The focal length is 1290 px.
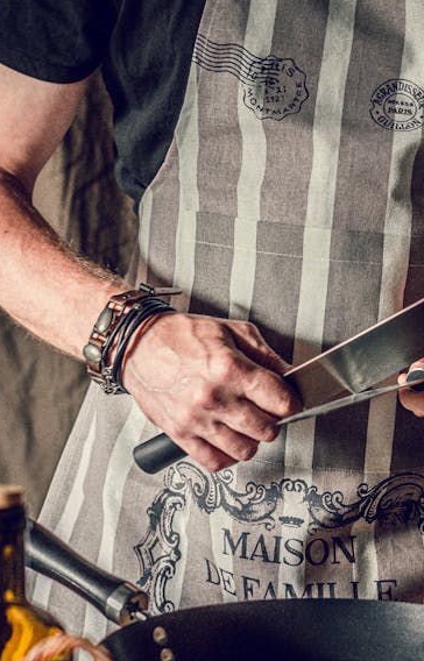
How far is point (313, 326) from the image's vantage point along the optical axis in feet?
4.77

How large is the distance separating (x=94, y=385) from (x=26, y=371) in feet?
2.06

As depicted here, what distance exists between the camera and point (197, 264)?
1.51 m

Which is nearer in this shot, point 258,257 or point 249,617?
point 249,617

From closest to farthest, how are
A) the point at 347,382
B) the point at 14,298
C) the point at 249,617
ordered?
the point at 249,617, the point at 347,382, the point at 14,298

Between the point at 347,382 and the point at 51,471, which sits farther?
the point at 51,471

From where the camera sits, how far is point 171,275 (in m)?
1.55

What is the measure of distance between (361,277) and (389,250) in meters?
0.05

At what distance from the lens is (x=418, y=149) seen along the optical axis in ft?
4.81

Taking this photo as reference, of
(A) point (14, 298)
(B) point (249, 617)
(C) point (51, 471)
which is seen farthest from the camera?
(C) point (51, 471)

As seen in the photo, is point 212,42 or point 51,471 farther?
point 51,471

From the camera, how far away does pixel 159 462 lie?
54.8 inches

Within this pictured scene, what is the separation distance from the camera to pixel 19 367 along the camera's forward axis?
225 cm

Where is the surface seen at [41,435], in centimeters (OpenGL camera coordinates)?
(-29, -18, -225)

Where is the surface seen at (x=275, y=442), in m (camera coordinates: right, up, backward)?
(0.07, -0.13, -1.44)

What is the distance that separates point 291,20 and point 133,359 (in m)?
0.45

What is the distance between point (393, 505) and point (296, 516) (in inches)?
4.3

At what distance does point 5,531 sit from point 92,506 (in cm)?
64

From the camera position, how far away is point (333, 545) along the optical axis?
4.64 ft

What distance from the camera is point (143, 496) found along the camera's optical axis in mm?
1507

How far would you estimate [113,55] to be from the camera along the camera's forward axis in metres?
1.59

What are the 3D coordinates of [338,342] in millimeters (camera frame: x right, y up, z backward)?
(143, -14, -1458)

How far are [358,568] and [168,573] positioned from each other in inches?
8.7
